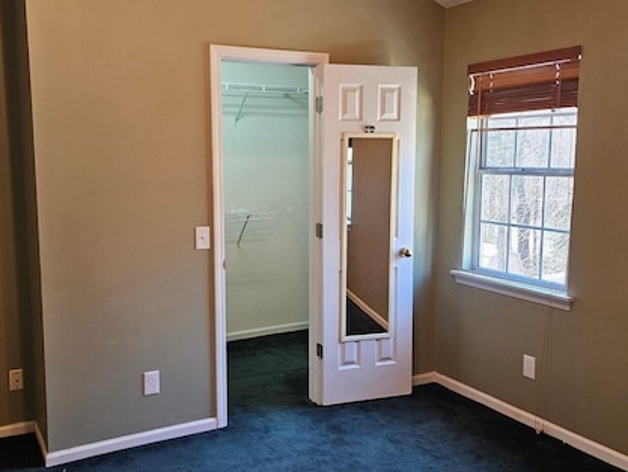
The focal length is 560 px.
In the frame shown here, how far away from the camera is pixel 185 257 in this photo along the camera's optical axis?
296 centimetres

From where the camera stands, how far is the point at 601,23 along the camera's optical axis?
2.74 meters

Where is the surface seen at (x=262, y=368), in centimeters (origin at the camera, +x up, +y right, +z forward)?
(-95, -37, 404)

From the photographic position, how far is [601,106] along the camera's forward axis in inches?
109

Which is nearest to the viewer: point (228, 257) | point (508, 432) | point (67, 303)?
point (67, 303)

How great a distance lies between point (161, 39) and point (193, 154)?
1.93ft

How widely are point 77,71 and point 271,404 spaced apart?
2.17 metres

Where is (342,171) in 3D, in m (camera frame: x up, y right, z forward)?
(0.38, 0.16, 3.27)

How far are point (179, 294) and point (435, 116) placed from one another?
1.96m

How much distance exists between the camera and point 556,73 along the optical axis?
297 centimetres

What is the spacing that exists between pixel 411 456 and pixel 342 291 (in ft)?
3.19

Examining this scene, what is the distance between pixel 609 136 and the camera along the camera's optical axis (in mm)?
2753

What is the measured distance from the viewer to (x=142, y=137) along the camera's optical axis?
9.07 ft

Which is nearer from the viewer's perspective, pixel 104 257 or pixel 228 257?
pixel 104 257

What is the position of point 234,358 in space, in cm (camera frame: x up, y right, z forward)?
(-92, -61, 425)

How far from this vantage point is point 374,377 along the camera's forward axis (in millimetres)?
3526

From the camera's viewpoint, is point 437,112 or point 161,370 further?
point 437,112

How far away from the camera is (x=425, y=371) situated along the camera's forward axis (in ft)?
12.5

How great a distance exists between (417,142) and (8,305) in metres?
2.55

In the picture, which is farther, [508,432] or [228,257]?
[228,257]

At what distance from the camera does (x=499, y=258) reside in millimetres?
3464

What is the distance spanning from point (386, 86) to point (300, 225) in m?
1.80

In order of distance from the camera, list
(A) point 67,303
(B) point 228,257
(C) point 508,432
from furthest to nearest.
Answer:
(B) point 228,257 → (C) point 508,432 → (A) point 67,303
